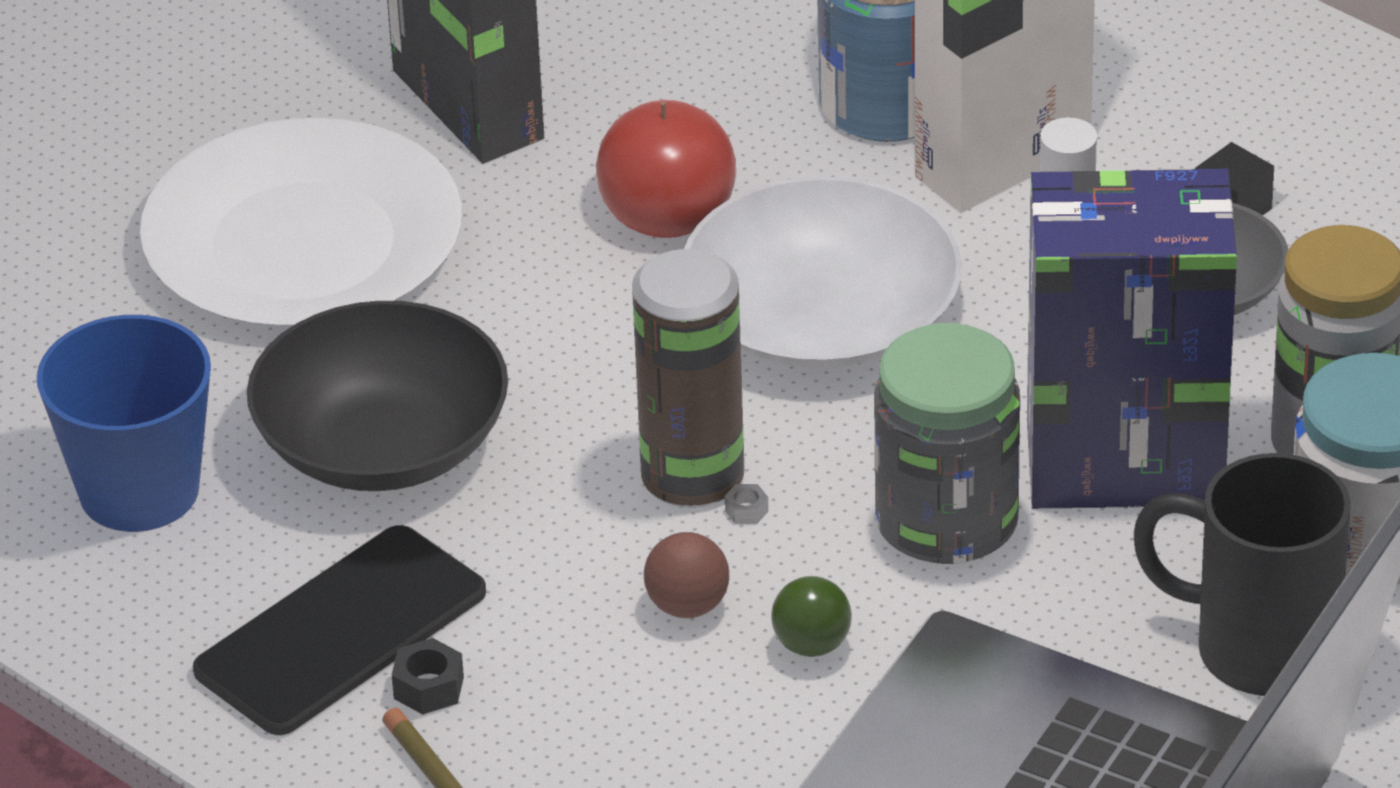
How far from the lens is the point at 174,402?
2.808 metres

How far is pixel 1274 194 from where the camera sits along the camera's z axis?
9.723 ft

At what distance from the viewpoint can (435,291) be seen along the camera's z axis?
2923 millimetres

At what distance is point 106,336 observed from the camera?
9.160ft

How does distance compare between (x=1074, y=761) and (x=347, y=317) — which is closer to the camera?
(x=1074, y=761)

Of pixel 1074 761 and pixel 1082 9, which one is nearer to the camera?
pixel 1074 761

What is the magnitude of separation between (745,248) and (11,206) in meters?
0.404

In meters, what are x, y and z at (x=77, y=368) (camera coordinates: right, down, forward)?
(-0.316, -0.013, 2.791)

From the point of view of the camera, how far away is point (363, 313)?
2857 mm

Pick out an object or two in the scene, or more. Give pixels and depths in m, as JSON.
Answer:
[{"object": "bowl", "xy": [378, 394], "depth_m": 2.856}, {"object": "phone", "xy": [338, 629], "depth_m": 2.721}]

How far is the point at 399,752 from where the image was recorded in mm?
2667

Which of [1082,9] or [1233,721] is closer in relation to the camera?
[1233,721]

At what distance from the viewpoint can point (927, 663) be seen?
2.686m

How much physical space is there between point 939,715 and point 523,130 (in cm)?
50.3

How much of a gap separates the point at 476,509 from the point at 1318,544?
445mm

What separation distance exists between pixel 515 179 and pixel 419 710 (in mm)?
410

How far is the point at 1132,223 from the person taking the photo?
2.689 meters

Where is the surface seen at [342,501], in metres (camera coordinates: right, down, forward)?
(-0.182, 0.055, 2.802)
